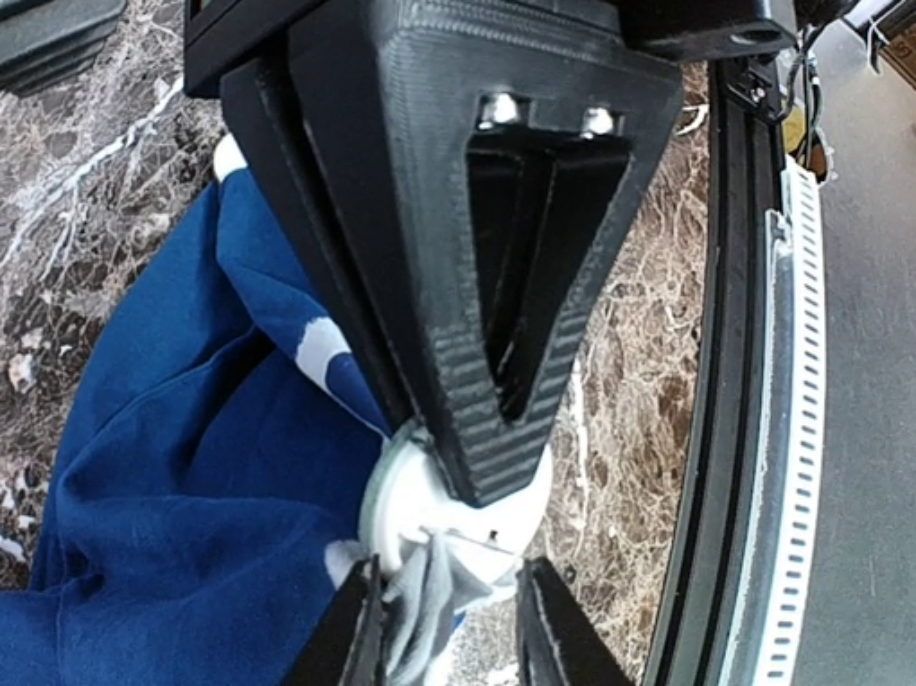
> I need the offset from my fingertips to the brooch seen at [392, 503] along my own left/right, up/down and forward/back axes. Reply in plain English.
To land the fingertips on the brooch seen at [392, 503], translate the gripper 0.010 m to the left, 0.016 m up and 0.004 m forward.
